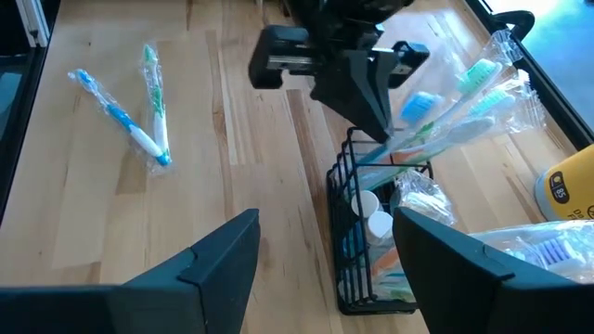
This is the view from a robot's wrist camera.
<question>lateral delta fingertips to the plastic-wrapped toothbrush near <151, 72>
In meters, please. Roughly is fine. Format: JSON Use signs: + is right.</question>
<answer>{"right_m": -0.22}</answer>
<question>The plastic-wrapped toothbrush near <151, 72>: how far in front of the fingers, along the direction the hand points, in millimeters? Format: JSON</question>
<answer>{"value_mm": 324}</answer>
